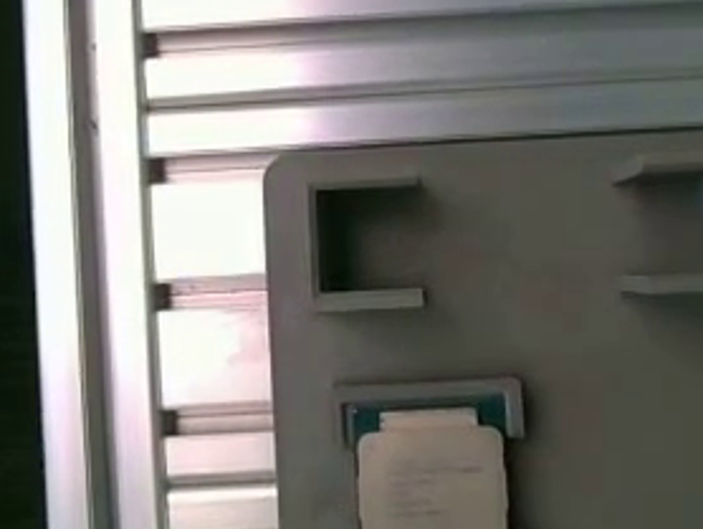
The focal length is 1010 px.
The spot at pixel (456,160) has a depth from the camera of 31 cm.
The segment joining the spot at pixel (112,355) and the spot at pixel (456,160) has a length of 12 cm.
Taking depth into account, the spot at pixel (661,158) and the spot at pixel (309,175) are 10 cm apart.
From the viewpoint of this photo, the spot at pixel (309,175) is 28 cm away.
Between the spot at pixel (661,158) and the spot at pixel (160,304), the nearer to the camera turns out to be the spot at pixel (661,158).
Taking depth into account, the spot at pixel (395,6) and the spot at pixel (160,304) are 12 cm apart.
